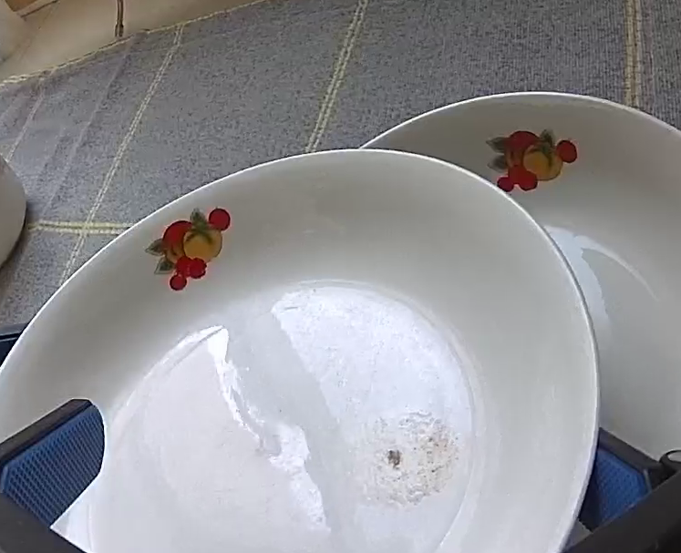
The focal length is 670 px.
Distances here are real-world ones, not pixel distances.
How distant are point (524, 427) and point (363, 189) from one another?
0.078 meters

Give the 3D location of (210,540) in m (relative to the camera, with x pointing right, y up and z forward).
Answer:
(-0.032, -0.066, 0.158)

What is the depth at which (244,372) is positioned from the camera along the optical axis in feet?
0.602

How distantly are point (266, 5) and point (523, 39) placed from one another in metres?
0.178

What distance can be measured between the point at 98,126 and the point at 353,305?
0.313 m

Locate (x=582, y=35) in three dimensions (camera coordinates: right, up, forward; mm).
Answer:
(102, 101, 260)

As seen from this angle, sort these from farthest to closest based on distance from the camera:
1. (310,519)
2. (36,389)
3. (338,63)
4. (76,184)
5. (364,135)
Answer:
1. (76,184)
2. (338,63)
3. (364,135)
4. (36,389)
5. (310,519)

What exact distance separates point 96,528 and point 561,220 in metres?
0.167

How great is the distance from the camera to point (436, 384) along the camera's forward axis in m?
0.157

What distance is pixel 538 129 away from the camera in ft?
0.680

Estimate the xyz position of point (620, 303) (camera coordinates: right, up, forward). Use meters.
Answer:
(0.085, -0.009, 0.194)

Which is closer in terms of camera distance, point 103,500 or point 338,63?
point 103,500

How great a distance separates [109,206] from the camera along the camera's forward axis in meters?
0.373

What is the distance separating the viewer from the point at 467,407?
0.481ft

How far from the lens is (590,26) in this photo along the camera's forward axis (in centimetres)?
26.0

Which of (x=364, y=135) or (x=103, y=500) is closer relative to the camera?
(x=103, y=500)

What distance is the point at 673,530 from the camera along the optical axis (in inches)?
2.81

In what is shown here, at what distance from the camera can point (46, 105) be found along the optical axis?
0.484 m

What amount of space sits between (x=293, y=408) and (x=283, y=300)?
32 millimetres

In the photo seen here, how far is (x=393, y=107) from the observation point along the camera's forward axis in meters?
0.296

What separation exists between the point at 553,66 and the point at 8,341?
9.03 inches

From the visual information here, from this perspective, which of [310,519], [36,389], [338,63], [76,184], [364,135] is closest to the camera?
[310,519]

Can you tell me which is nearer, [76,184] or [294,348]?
[294,348]
